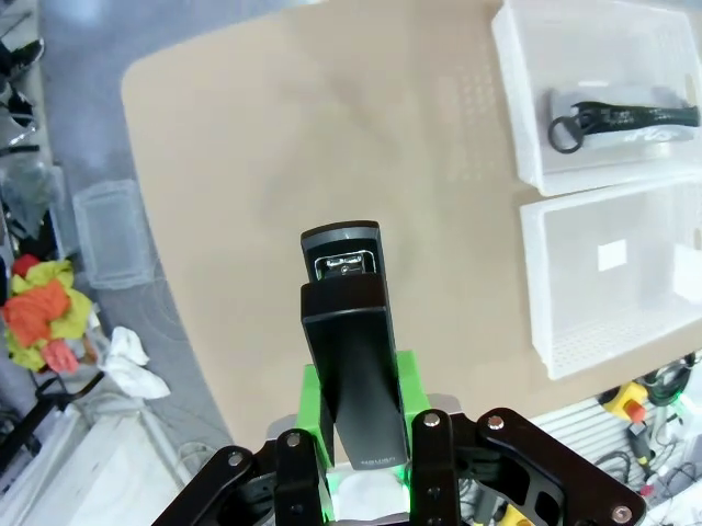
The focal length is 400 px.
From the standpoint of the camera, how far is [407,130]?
41.6 cm

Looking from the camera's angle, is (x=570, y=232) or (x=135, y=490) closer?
(x=570, y=232)

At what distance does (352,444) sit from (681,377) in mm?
927

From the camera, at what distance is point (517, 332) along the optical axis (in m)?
0.493

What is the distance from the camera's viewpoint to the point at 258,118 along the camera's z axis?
407 mm

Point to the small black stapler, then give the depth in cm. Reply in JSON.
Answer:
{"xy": [346, 351], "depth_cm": 12.2}

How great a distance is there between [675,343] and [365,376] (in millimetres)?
680

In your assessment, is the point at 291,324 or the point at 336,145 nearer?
the point at 336,145

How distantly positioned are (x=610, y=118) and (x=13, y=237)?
1.841 meters

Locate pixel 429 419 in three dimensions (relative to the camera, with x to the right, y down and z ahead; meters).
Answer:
(0.022, 0.043, 0.108)

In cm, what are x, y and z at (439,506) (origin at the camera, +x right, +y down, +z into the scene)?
(2.0, 5.4, 7.8)

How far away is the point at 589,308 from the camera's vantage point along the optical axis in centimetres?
48.4

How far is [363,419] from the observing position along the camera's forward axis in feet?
0.449

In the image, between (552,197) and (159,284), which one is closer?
(552,197)

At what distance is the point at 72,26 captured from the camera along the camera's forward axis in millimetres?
1077

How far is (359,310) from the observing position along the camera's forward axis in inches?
4.57

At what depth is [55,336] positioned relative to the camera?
4.048 ft

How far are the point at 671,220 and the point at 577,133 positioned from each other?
0.265 metres
